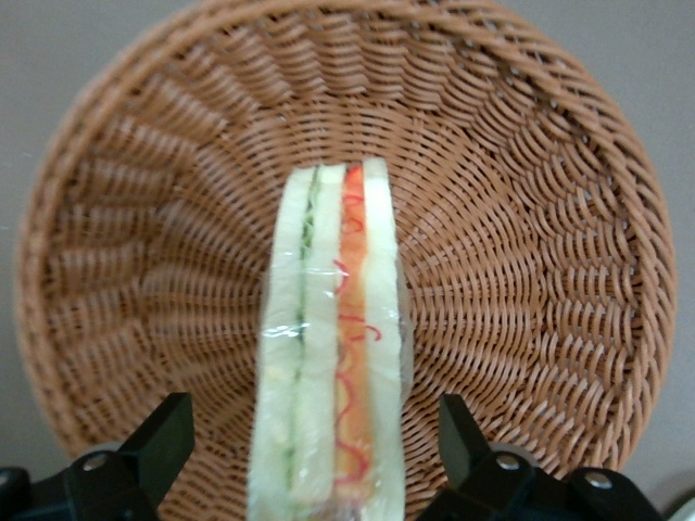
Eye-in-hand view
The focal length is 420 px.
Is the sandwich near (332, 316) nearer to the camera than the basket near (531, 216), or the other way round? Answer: The sandwich.
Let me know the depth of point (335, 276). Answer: 15.1 cm.
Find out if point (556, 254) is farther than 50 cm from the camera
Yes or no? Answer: No.
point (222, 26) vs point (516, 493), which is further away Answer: Point (222, 26).
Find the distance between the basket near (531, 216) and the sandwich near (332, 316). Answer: 13.0 cm.
